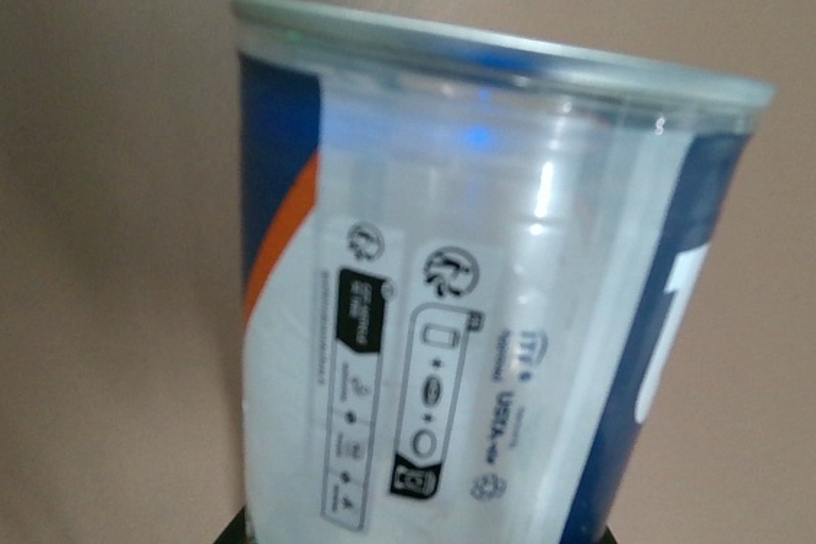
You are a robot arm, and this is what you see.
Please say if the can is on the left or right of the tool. right
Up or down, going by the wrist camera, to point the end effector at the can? up
